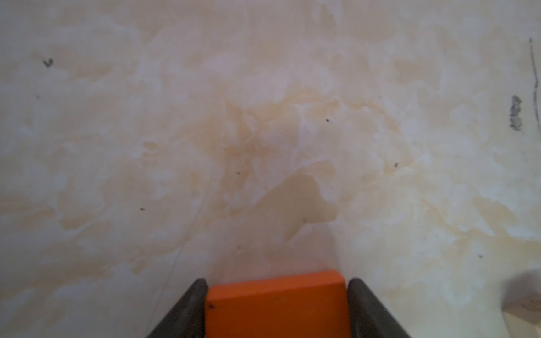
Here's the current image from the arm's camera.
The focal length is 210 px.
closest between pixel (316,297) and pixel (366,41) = pixel (316,297)
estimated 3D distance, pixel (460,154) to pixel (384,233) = 65 mm
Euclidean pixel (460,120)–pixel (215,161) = 144 mm
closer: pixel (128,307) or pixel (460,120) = pixel (128,307)
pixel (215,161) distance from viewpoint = 110 mm
